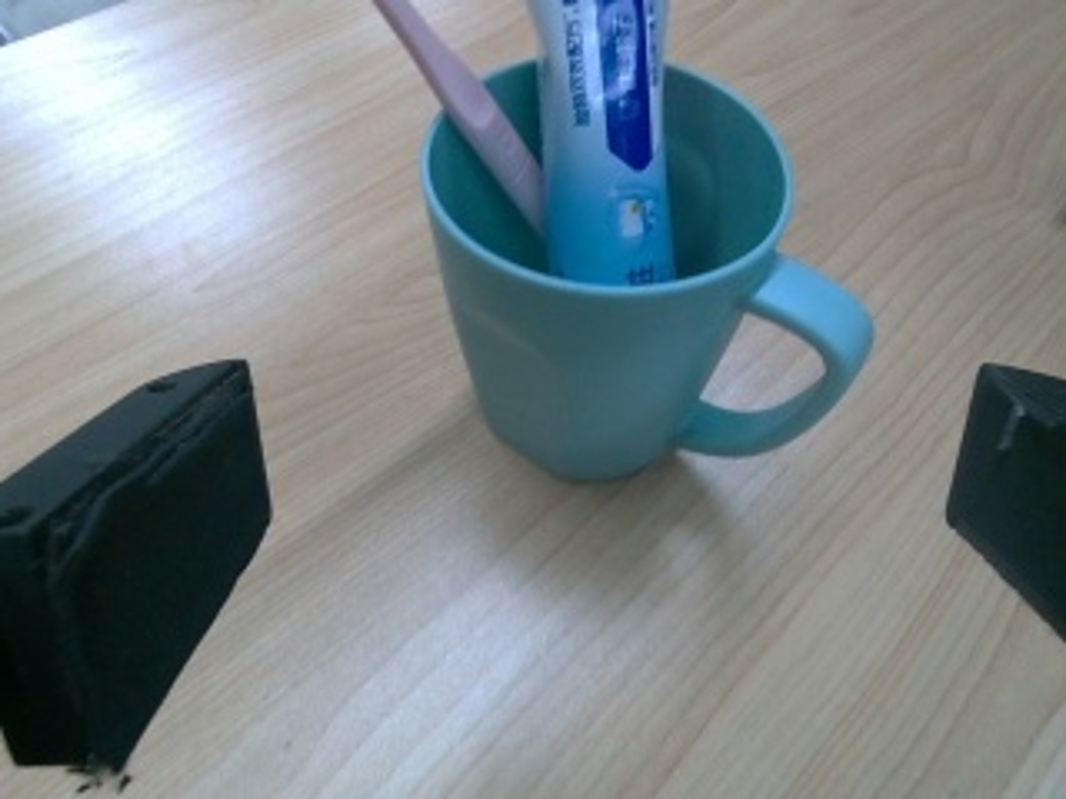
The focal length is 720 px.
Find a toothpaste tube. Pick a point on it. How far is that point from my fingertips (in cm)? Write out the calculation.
Where the fingertips would meet: at (628, 441), depth ≈ 11.2 cm
Toothpaste tube: at (601, 34), depth ≈ 15.6 cm
Ahead = object depth - fingertip depth = 15.6 - 11.2 = 4.4 cm
Right of the fingertips ≈ -0.2 cm
Down from the fingertips ≈ -8.6 cm
Straight-line distance = √(ahead² + right² + down²) = √(4.4² + (-0.2)² + (-8.6)²) = 9.7 cm
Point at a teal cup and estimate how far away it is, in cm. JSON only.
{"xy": [591, 357], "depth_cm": 16.9}
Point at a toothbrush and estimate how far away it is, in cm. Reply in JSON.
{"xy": [468, 101], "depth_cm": 17.4}
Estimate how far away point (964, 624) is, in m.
0.213
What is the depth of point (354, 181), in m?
0.309
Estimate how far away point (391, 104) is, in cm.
33.8
